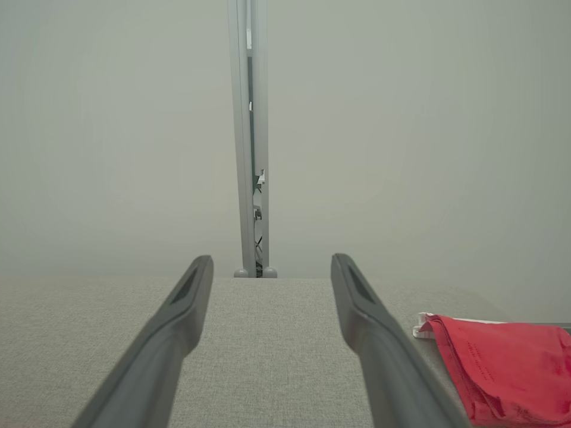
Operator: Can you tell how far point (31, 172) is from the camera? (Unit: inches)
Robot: The depth is 27 inches.
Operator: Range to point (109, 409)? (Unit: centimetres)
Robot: I'd estimate 5 centimetres.
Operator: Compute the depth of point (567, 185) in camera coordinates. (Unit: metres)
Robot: It's 0.71 metres away.
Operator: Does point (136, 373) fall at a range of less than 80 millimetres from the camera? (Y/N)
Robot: Y
